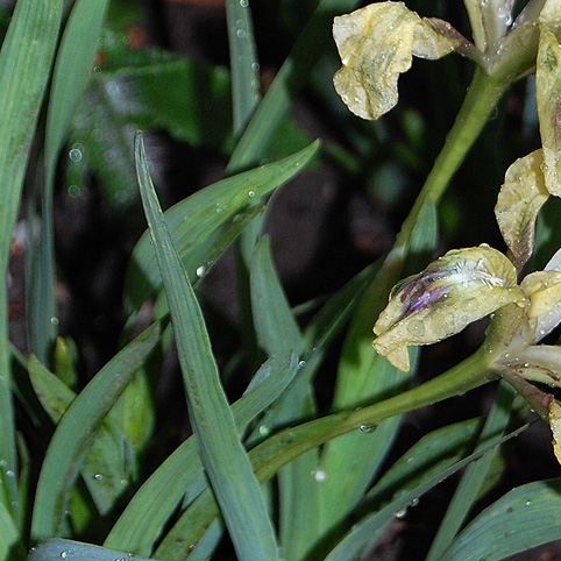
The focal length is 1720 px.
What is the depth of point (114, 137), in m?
0.42
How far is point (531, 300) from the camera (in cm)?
28.8
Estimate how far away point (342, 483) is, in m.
0.35
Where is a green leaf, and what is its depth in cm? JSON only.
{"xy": [220, 445], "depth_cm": 29.2}
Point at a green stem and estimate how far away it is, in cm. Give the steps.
Pixel: (369, 414)
Endpoints: (253, 463), (495, 354)
Span in the image = sqrt((495 - 253)^2 + (463 - 354)^2) = 265 px
True span ≈ 4.6 cm
Depth = focal length * true span / span in the image = 1720 * 4.6 / 265 = 29.9 cm
